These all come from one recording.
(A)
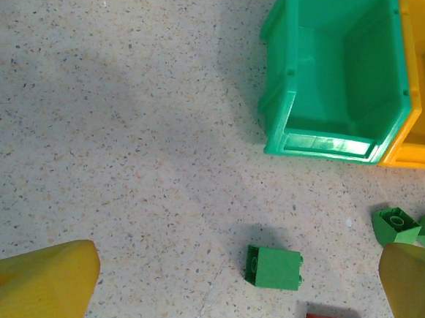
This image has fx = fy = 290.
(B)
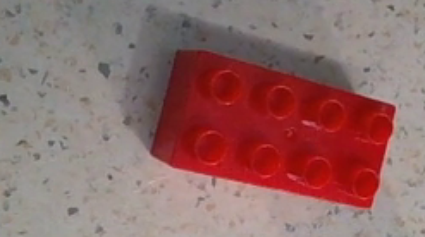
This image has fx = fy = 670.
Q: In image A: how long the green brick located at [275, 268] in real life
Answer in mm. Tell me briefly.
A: close to 47mm
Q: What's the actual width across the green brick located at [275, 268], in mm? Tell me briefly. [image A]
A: I'd say 31mm.
